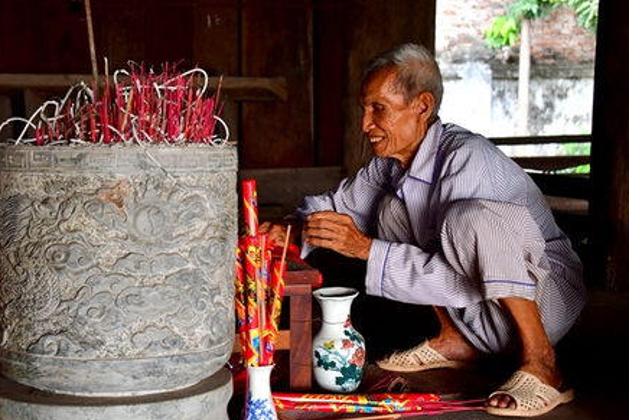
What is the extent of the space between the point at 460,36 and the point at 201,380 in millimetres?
14951

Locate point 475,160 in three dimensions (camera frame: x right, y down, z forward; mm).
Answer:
(489, -149, 2884)

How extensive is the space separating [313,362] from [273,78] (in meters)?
2.48

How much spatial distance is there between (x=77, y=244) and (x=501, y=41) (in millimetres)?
15429

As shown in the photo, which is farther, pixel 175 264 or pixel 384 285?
pixel 384 285

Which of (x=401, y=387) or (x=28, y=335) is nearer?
(x=28, y=335)

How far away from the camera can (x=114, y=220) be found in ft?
6.62

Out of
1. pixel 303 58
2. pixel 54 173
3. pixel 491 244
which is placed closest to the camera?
pixel 54 173

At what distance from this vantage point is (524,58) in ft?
54.8

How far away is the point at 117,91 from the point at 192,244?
0.38 metres

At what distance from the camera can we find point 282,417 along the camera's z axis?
2.55 metres

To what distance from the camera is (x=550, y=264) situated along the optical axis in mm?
3001

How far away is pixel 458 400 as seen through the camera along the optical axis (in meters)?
2.80

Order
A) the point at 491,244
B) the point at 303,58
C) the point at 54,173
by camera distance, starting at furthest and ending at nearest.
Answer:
1. the point at 303,58
2. the point at 491,244
3. the point at 54,173

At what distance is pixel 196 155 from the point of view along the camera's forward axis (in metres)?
2.08

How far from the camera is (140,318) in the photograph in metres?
2.05

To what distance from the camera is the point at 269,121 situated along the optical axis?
198 inches

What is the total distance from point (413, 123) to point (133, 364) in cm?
135

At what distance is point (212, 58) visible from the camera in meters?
4.86

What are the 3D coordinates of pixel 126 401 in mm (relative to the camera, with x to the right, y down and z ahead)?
(-421, 429, 2070)

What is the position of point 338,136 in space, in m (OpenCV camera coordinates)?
(0.13, -0.40, 5.15)

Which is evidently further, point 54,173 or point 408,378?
point 408,378

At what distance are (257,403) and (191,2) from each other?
291 centimetres
